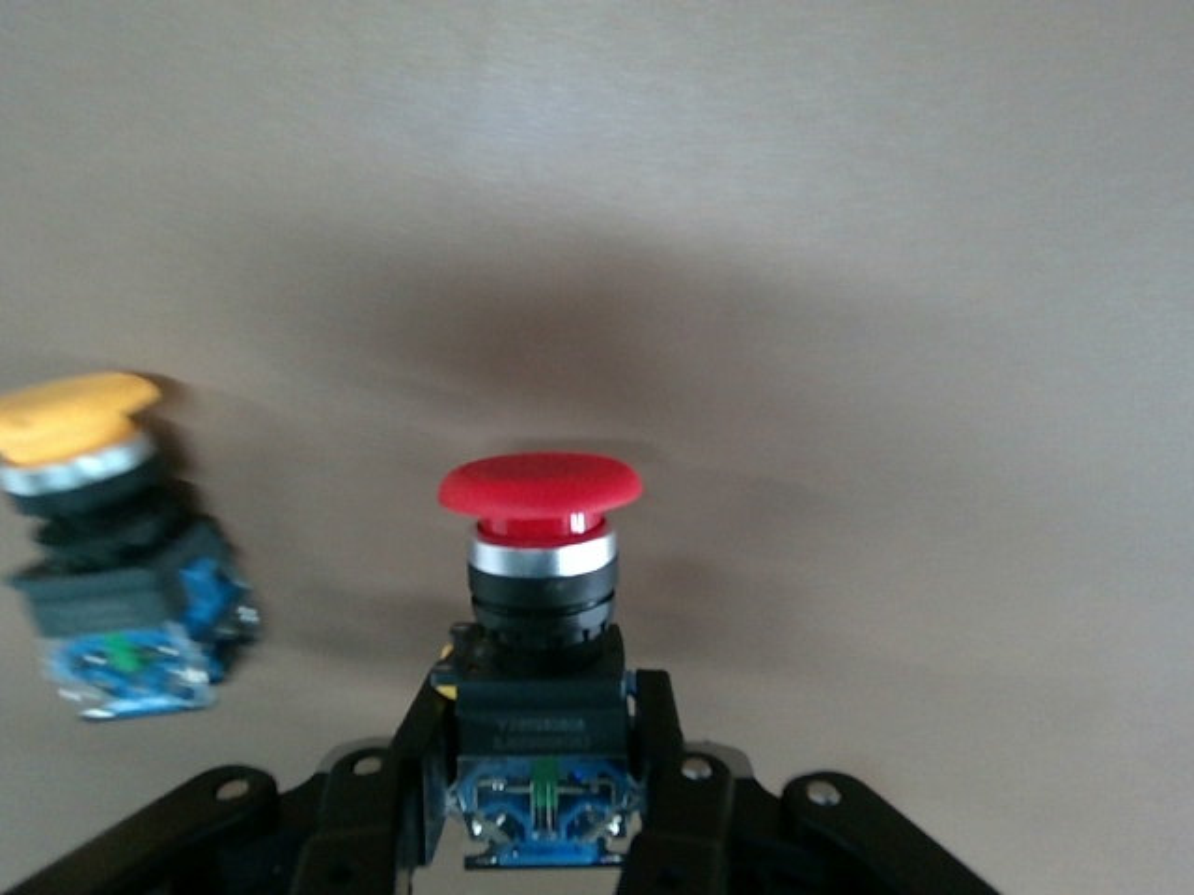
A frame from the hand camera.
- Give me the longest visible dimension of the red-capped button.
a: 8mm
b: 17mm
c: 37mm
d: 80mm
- c
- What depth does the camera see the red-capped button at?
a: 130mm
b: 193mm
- a
